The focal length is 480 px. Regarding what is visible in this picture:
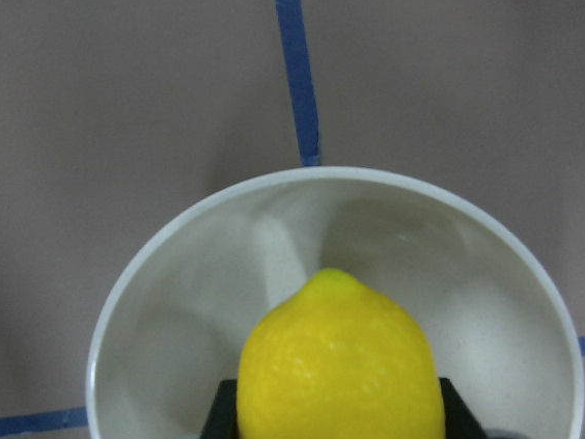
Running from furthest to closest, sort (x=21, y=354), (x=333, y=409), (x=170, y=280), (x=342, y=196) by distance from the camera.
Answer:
(x=21, y=354) > (x=342, y=196) > (x=170, y=280) > (x=333, y=409)

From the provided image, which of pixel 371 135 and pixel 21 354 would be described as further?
pixel 21 354

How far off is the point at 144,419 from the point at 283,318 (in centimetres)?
6.8

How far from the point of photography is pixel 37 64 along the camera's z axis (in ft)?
0.660

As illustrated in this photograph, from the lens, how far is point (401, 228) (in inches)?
7.86

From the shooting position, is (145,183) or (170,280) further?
(145,183)

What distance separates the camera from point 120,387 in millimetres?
158

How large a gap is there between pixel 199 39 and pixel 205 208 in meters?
0.081

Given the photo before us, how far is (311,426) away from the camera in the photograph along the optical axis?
11.7 centimetres

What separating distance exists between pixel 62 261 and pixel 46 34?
9.6 cm

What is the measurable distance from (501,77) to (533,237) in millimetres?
67

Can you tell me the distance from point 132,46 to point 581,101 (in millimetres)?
181

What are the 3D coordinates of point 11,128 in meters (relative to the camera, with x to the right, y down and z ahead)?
(-0.119, -0.039, 0.207)

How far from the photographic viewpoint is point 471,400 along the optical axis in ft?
0.675

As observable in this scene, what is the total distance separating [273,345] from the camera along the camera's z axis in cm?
13.4

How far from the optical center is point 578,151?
0.635ft

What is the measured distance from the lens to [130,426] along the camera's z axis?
0.525ft

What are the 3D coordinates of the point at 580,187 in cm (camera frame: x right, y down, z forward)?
(11.8, -1.3, 19.6)

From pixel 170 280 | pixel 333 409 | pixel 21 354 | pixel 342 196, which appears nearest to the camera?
pixel 333 409

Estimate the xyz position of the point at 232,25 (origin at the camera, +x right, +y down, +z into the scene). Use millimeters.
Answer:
(-24, -77, 193)

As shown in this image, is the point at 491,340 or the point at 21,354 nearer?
the point at 491,340

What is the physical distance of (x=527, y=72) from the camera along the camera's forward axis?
18.9 cm

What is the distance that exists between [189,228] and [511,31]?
144 mm
